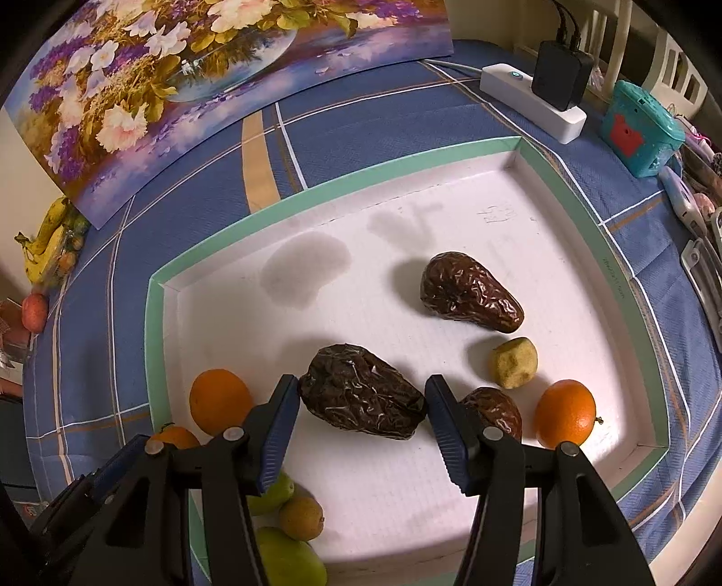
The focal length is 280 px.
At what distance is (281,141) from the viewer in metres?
0.21

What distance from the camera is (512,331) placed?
0.12 metres

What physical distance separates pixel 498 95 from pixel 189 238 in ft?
1.09

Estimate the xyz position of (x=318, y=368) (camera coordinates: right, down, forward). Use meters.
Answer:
(-0.017, 0.025, 0.113)

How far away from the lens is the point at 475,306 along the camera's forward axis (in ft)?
0.39

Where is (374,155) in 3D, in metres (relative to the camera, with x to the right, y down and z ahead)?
(0.012, -0.118, 0.188)

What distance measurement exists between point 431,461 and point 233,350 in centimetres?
13.3

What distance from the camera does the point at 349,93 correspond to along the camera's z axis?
231 mm

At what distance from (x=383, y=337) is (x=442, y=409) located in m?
0.06

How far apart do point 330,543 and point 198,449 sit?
0.10 meters

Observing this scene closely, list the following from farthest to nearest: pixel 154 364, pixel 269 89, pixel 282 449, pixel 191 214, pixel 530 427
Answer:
1. pixel 269 89
2. pixel 191 214
3. pixel 154 364
4. pixel 530 427
5. pixel 282 449

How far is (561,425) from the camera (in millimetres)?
90

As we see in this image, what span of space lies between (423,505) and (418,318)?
10.2 cm

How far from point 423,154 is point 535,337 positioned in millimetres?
127

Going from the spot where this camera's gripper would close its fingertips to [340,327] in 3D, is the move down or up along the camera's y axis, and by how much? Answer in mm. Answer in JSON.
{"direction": "up", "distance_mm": 27}

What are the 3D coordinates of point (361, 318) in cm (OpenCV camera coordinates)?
(0.1, 0.5, 15.2)

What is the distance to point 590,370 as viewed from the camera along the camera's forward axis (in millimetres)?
116

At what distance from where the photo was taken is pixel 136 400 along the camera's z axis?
0.17 metres

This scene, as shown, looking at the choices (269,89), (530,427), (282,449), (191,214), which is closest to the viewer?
(282,449)

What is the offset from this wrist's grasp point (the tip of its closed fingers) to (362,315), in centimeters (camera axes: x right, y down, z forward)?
(0.1, -3.3, 2.4)

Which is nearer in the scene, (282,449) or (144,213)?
(282,449)

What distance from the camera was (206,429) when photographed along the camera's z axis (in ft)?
0.40

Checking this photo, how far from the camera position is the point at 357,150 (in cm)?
19.2

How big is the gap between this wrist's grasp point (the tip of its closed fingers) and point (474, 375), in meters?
0.06

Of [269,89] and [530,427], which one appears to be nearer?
[530,427]

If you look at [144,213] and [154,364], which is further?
[144,213]

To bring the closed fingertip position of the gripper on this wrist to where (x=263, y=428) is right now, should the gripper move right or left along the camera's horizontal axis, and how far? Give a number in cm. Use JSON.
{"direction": "left", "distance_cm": 3.2}
